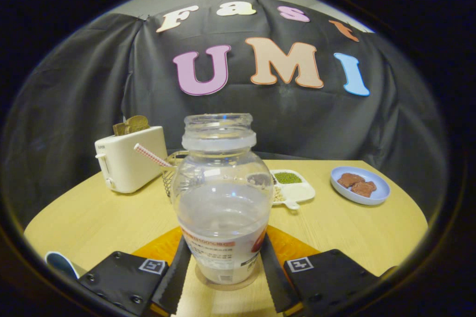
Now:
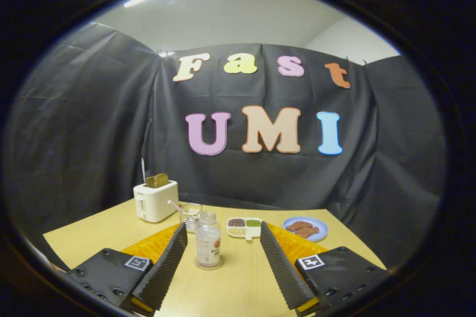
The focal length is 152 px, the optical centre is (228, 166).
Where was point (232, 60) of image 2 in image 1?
[225, 6]
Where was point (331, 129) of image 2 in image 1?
[354, 70]
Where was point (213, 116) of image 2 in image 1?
[208, 50]
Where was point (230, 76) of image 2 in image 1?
[225, 18]
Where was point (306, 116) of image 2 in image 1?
[323, 54]
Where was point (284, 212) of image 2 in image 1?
[318, 163]
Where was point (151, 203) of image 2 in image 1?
[117, 159]
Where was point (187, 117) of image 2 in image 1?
[175, 59]
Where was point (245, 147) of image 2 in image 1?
[254, 79]
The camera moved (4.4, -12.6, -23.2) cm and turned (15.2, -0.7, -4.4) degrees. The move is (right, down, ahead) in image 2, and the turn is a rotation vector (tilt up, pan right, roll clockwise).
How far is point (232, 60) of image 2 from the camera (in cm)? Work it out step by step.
Same point in image 1: (225, 6)
Lens distortion: too large to triangulate
Depth by eye ≈ 88.7 cm
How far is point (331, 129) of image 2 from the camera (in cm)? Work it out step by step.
Same point in image 1: (354, 70)
Lens distortion: too large to triangulate
Depth by eye ≈ 72.0 cm
